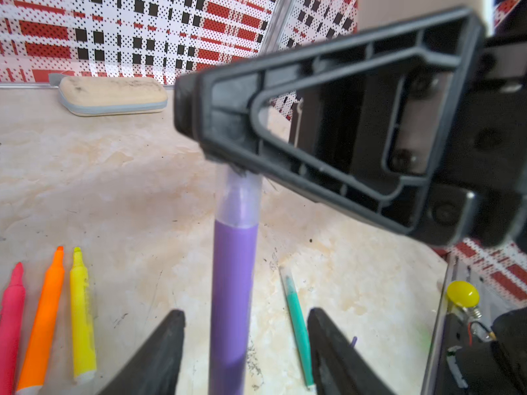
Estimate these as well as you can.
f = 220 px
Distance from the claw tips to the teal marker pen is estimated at 8.7 in.
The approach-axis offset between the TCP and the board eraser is 13.4 in.
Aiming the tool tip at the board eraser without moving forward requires 10.0 in to the left and 2.3 in up.
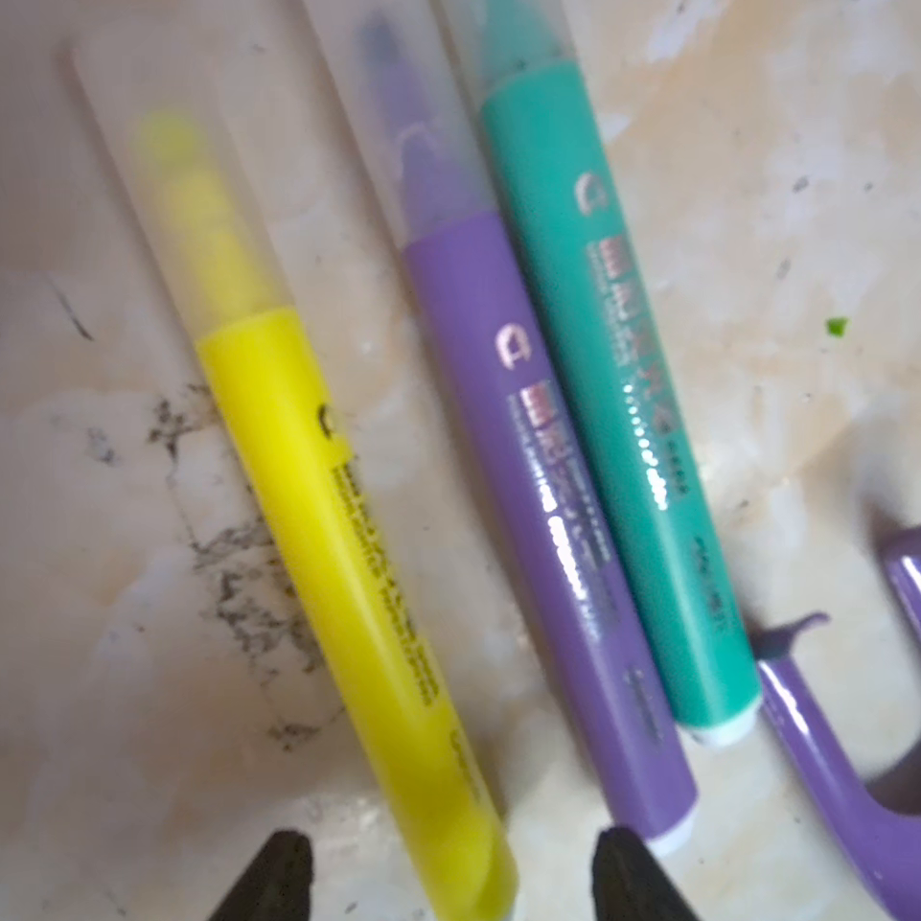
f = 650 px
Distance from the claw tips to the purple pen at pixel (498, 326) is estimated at 2.9 in.
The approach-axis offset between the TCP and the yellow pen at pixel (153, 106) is 1.6 in.
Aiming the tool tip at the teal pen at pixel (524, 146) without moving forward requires 0.4 in to the right and 3.5 in up.
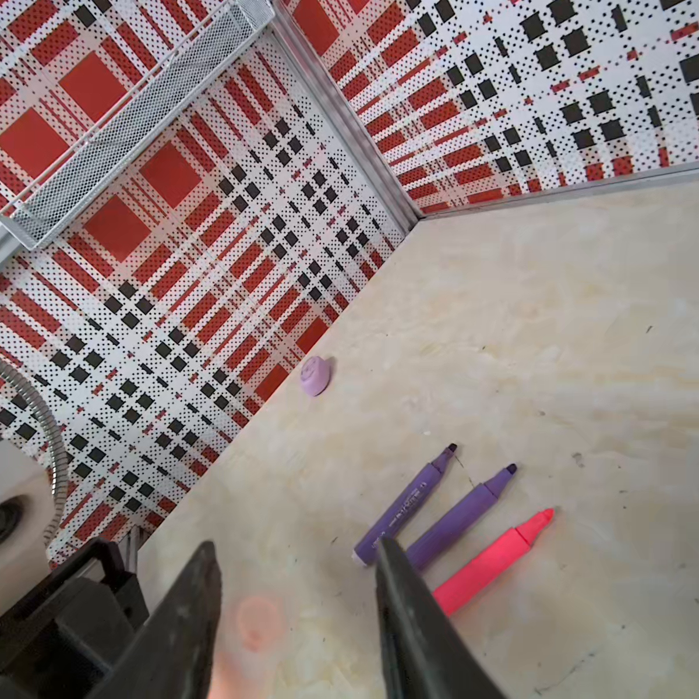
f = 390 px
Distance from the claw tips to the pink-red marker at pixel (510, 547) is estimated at 8.6 in.
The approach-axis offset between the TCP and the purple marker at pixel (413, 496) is 7.0 in.
